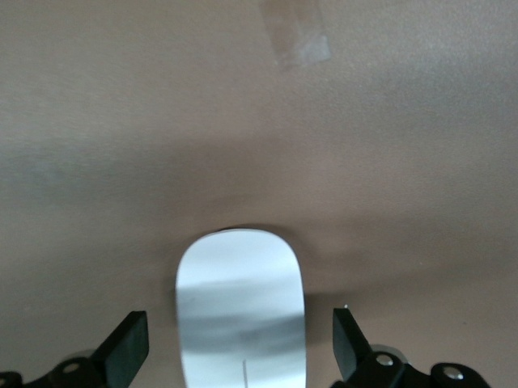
Prompt: Give a pixel on the mouse, and its distance along the optical axis in centimetres.
Response: column 240, row 307, 15.0 cm

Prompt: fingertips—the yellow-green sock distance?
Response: This photo doesn't show any yellow-green sock.

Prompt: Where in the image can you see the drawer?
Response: I don't see any drawer in this image.

